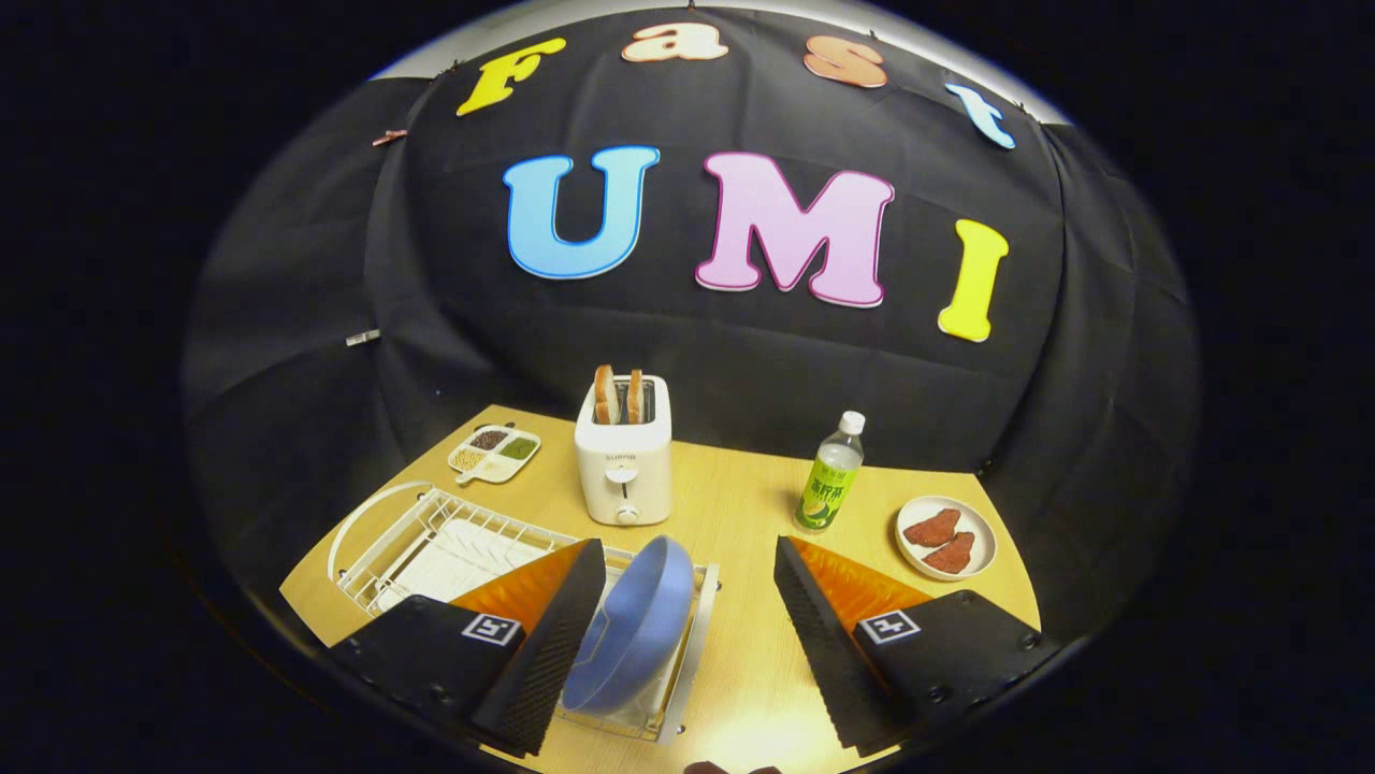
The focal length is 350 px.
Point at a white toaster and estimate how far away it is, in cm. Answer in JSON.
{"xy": [623, 449], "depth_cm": 40.1}
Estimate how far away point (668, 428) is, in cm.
43.8
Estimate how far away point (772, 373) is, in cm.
65.3
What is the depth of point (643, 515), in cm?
45.4
